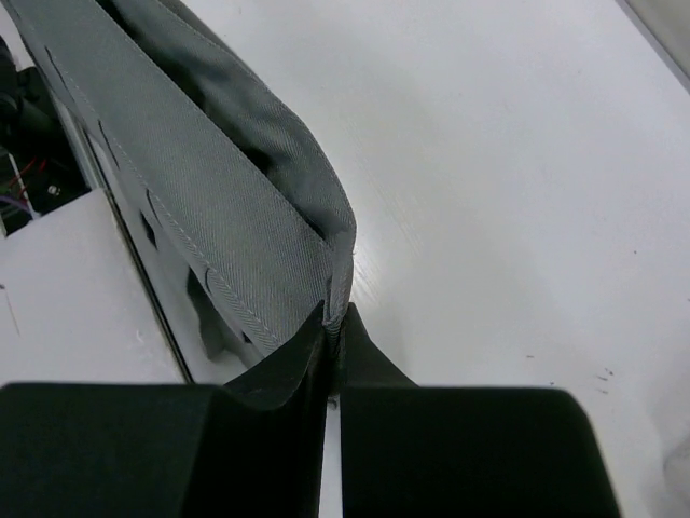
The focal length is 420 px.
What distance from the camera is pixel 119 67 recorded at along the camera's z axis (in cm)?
19.7

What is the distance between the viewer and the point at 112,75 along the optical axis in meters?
0.20

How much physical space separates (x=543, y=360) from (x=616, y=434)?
10.5cm

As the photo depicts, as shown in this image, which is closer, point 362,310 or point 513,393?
point 513,393

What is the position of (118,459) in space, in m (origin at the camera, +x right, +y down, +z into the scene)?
(-0.017, 0.015, 0.030)

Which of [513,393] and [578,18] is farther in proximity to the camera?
[578,18]

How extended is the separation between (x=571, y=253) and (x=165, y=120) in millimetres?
459

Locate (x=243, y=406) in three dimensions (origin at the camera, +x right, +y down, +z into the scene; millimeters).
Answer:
(-11, 15, 41)

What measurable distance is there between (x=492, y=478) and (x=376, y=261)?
46.4 cm

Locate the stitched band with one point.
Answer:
[216,194]

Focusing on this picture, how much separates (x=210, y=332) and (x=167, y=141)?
1.105 ft

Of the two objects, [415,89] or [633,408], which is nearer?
[633,408]

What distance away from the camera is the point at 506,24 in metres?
0.56

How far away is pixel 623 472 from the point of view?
441 millimetres

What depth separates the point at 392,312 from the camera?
18.94 inches

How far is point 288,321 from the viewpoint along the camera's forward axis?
0.503 ft

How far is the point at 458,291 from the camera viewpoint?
19.07 inches

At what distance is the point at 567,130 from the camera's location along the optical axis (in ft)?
1.72
